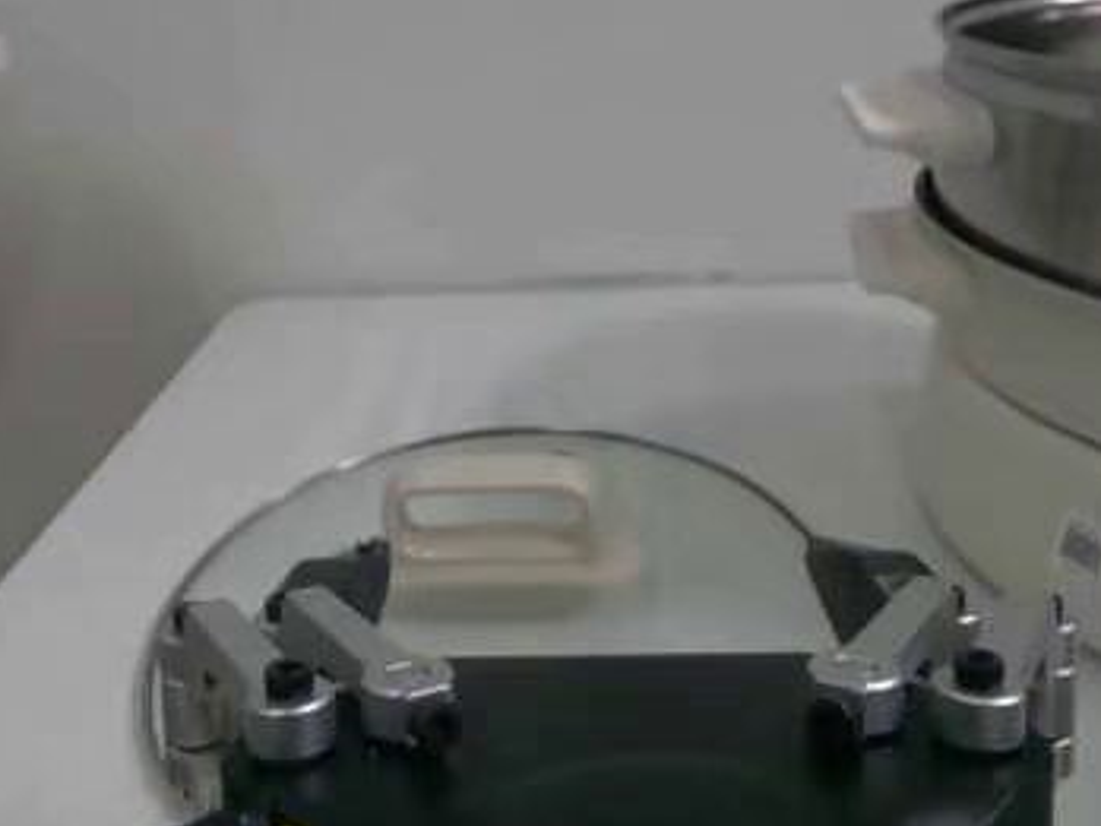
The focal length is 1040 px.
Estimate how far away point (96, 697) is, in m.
0.406
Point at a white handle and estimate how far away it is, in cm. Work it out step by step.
Location: (922, 118)
Endpoints: (852, 120), (991, 120)
Apparent span = 991 - 852 = 139 px
Physical span ≈ 4.9 cm
Depth = focal length × physical span / apparent span = 1040 × 4.9 / 139 = 36.7 cm
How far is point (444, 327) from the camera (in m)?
0.713
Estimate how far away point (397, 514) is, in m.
0.418
